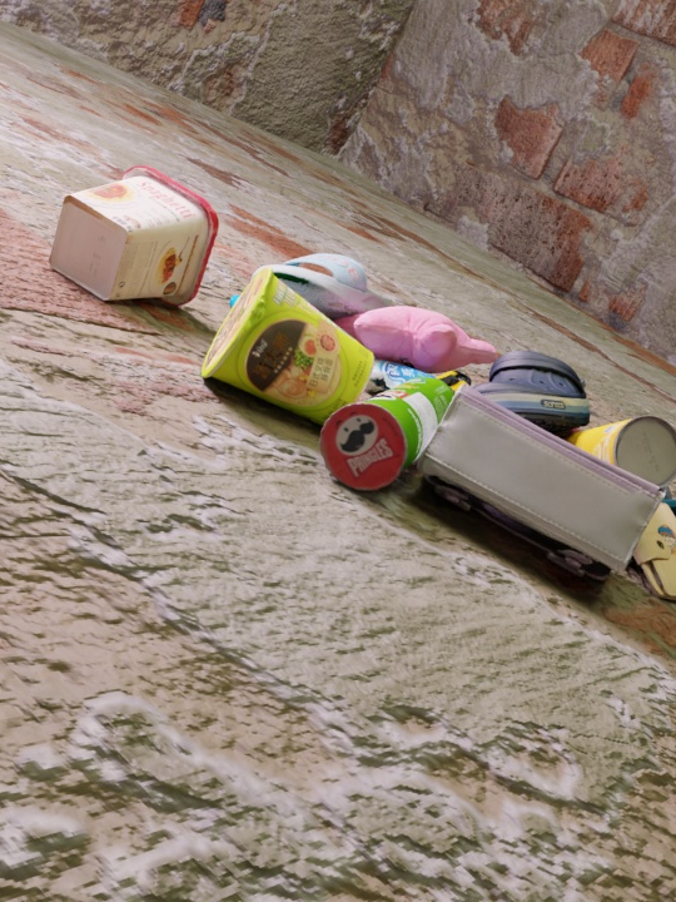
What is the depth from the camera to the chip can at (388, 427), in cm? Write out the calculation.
Opposite edges: (320, 443), (456, 388)
Actual size across the line of sight ≈ 13.1 cm
Apparent size = √((456 − 320)² + (443 − 388)²) = 147 px
Focal length ≈ 1150 px
Distance = focal length × actual size ÷ apparent size = 1150 × 13.1 ÷ 147 = 102.5 cm
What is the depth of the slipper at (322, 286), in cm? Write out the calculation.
Opposite edges: (269, 265), (390, 304)
Actual size across the line of sight ≈ 15.4 cm
Apparent size = √((390 − 269)² + (304 − 265)²) = 127 px
Distance = focal length × actual size ÷ apparent size = 1150 × 15.4 ÷ 127 = 139.4 cm
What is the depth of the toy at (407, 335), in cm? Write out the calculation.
Opposite edges: (338, 319), (494, 360)
Actual size across the line of sight ≈ 18.8 cm
Apparent size = √((494 − 338)² + (360 − 319)²) = 161 px
Distance = focal length × actual size ÷ apparent size = 1150 × 18.8 ÷ 161 = 134.3 cm
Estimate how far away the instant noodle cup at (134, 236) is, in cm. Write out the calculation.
Opposite edges: (53, 239), (216, 238)
Actual size across the line of sight ≈ 15.5 cm
Apparent size = √((216 − 53)² + (239 − 238)²) = 163 px
Distance = focal length × actual size ÷ apparent size = 1150 × 15.5 ÷ 163 = 109.4 cm
